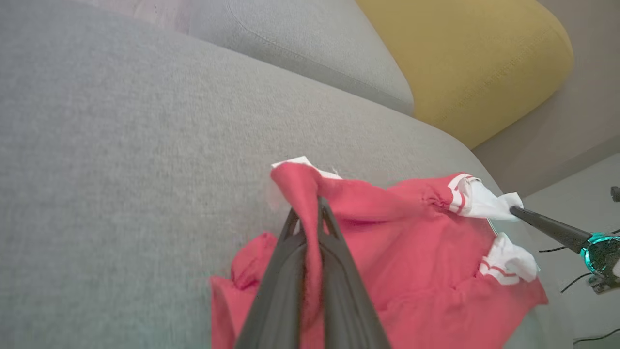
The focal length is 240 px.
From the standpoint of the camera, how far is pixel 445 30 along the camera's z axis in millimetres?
659

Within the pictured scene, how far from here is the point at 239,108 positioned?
210 mm

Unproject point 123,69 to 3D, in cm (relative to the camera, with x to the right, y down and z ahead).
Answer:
(-14.0, -8.7, 17.2)

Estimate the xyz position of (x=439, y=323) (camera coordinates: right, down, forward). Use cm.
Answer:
(10.2, 10.9, 18.3)

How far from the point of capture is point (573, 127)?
64.0 centimetres

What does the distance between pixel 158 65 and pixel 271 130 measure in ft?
0.35

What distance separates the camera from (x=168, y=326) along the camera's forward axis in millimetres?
108

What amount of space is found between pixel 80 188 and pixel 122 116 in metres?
0.06

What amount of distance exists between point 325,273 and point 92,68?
212 millimetres

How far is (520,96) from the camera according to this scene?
2.148 ft

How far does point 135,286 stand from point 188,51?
0.708 ft

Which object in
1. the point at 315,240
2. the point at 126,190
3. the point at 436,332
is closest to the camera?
the point at 315,240

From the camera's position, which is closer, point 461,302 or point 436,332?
point 436,332

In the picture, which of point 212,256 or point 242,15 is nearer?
point 212,256

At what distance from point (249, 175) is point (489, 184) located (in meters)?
0.52

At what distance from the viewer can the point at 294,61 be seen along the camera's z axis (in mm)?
444

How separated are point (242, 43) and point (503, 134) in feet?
2.85

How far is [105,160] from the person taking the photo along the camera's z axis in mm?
130

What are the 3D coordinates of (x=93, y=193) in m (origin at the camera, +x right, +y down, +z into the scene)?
(-0.113, 0.004, 0.119)

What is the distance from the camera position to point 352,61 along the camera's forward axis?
53.2cm

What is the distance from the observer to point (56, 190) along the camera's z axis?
0.11 meters

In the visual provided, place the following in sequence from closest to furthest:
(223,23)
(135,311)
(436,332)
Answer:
1. (135,311)
2. (436,332)
3. (223,23)

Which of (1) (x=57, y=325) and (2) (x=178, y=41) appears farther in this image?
(2) (x=178, y=41)
